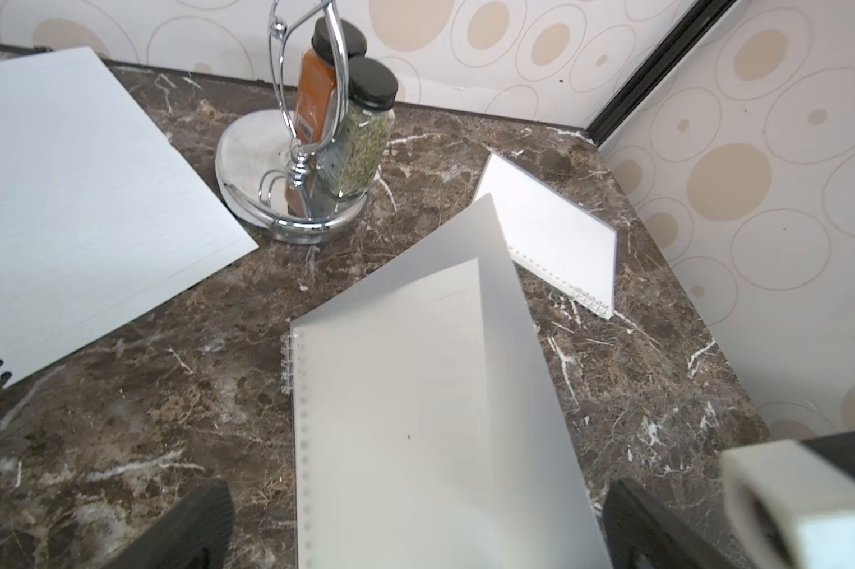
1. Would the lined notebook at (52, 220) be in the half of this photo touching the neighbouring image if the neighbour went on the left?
yes
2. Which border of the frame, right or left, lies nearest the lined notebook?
left
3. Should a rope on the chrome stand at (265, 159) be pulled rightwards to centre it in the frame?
yes
